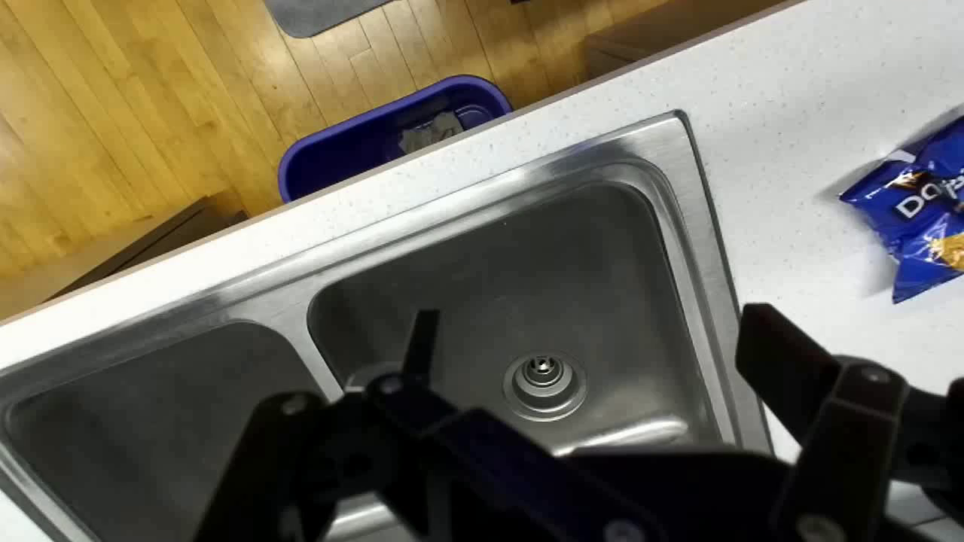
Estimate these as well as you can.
Depth-wise, of the blue bin and the blue packet at (908, 194), the nearer is the blue packet.
The width of the drain at (544, 382) is 111 mm.
